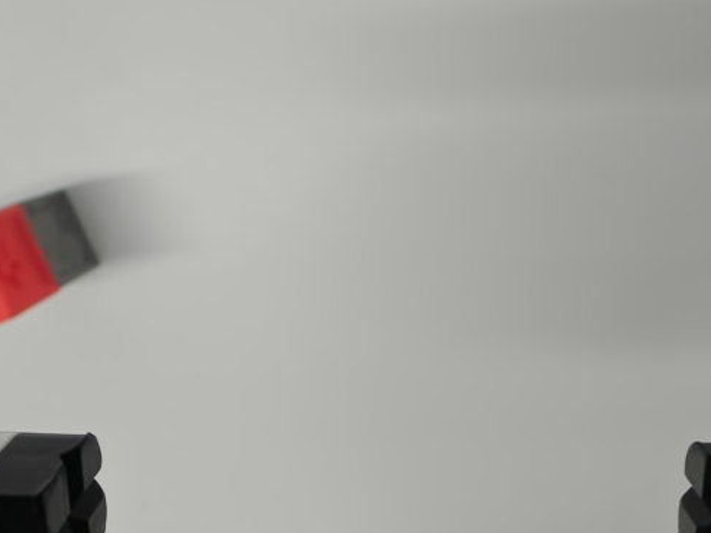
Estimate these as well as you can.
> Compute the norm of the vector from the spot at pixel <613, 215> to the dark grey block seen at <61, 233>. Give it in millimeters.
Roughly 340 millimeters
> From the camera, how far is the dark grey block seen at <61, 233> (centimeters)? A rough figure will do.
Roughly 46 centimeters
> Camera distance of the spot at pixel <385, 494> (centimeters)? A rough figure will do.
Roughly 51 centimeters
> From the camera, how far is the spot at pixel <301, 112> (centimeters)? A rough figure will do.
Roughly 46 centimeters
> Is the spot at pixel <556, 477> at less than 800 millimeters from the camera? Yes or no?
Yes
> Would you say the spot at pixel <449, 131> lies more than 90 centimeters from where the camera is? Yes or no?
No
